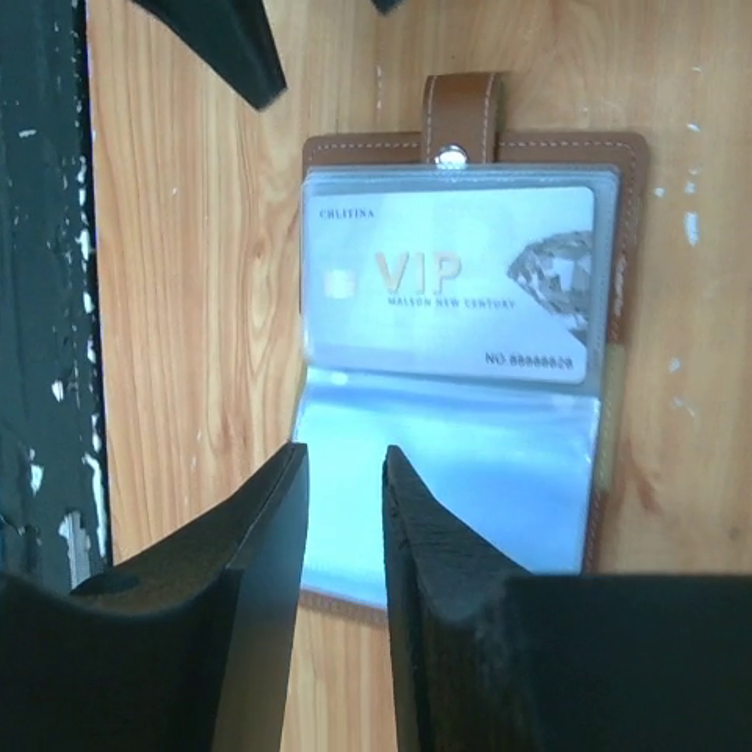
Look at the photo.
Input: Tell me the width of the whitish VIP card located at column 453, row 274 in the real world. I need it in centimeters. A rough figure will do.
Output: 5 centimetres
Input: Estimate the camera's range to the whitish VIP card located at column 453, row 274. I need it in centimeters. A rough figure will do.
Output: 20 centimetres
Input: How far does the whitish VIP card located at column 453, row 274 extend at its longest, in centimeters? A rough figure will do.
Output: 9 centimetres
